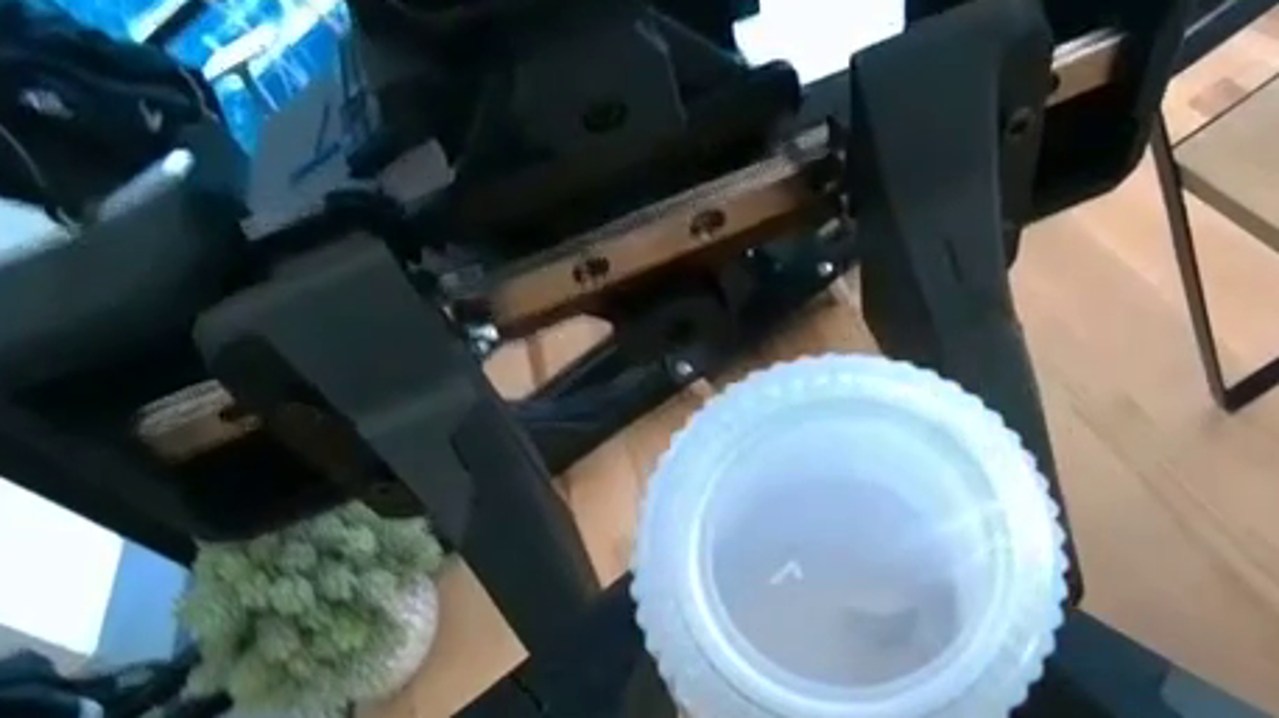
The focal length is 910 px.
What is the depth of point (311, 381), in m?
0.13
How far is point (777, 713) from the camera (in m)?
0.07
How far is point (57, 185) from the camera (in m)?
2.10
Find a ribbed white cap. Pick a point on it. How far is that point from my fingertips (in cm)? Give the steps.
Where the fingertips would meet: at (822, 593), depth: about 10.9 cm
Ribbed white cap: at (855, 560), depth: about 7.5 cm
Forward = object depth - fingertip depth = 7.5 - 10.9 = -3.4 cm
Right of the fingertips: about 0.0 cm
Down from the fingertips: about -0.8 cm
Straight-line distance = sqrt(forward^2 + right^2 + down^2) = sqrt((-3.4)^2 + 0.0^2 + (-0.8)^2) = 3.5 cm
